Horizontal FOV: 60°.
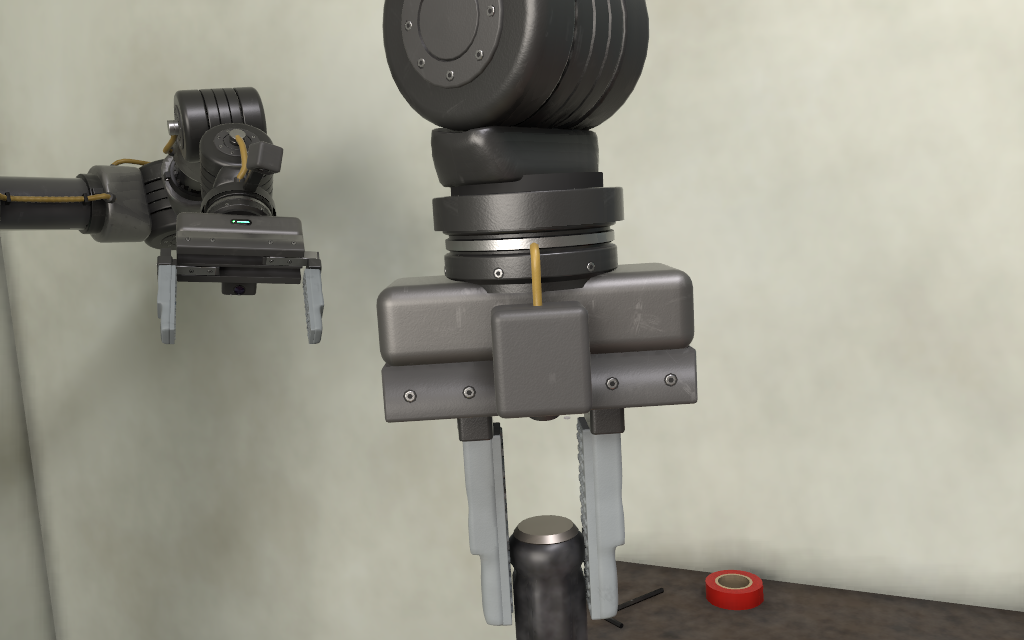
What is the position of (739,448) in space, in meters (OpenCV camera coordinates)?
(0.264, 0.149, 1.021)

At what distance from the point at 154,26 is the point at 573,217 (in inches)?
48.17

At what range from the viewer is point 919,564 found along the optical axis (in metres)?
0.954

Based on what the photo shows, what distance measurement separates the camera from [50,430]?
154.4cm

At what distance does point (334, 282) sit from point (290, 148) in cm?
19.8

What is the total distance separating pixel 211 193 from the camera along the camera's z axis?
2.713ft

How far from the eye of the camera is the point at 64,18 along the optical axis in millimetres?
1384

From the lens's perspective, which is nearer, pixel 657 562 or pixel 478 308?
pixel 478 308

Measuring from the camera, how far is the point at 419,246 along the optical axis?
1.166m

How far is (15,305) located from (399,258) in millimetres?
801

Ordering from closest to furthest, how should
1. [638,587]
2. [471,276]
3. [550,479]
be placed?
[471,276]
[638,587]
[550,479]

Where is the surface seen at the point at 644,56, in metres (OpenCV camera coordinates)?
(0.048, -0.096, 0.319)

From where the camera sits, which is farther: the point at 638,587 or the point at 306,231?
the point at 306,231

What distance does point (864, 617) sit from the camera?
924 millimetres

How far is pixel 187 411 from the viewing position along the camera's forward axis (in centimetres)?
139.4

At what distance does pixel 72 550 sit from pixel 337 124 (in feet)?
3.106

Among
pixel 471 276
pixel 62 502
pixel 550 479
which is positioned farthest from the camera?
pixel 62 502

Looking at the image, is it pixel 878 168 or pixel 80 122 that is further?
pixel 80 122

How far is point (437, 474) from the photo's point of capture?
1207 millimetres

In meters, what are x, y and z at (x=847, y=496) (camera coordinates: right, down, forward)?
(0.373, 0.196, 0.977)

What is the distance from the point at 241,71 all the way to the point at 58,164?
1.363 feet

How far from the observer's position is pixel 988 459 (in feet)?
2.986

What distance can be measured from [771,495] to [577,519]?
0.815 ft
